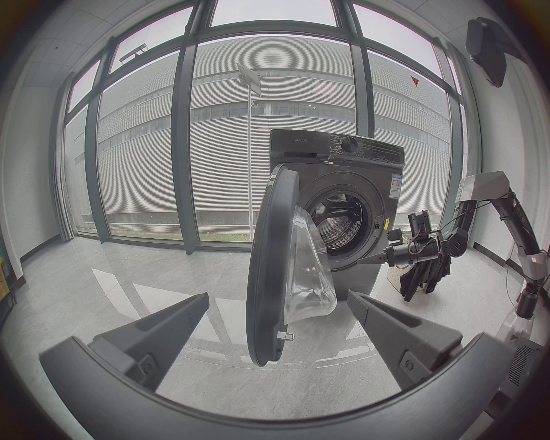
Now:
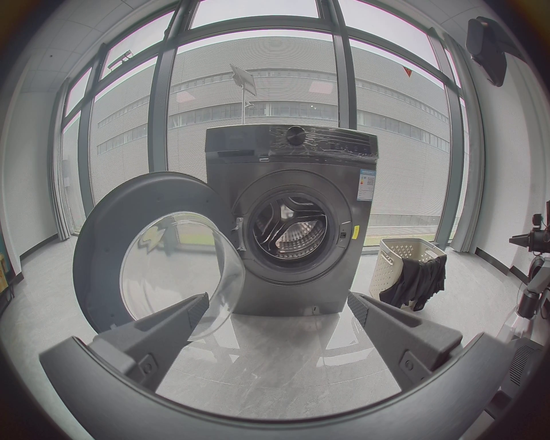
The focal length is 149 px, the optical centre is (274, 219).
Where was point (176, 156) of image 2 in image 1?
[200, 154]
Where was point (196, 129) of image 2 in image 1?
[222, 127]
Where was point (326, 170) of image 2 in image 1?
[369, 173]
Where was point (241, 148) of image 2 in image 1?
[305, 151]
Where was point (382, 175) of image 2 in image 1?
hidden
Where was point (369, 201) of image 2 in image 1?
[396, 199]
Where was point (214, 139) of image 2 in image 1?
[279, 140]
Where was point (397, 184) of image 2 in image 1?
[405, 184]
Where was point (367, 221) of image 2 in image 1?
[394, 215]
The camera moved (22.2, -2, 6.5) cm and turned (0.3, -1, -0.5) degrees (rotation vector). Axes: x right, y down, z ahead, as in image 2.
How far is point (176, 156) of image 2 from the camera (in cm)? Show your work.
In image 1: (200, 154)
Lens distortion: too large to triangulate
Estimated depth ~ 104.8 cm
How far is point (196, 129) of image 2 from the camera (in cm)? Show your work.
In image 1: (222, 127)
Lens distortion: too large to triangulate
Estimated depth ~ 98.1 cm
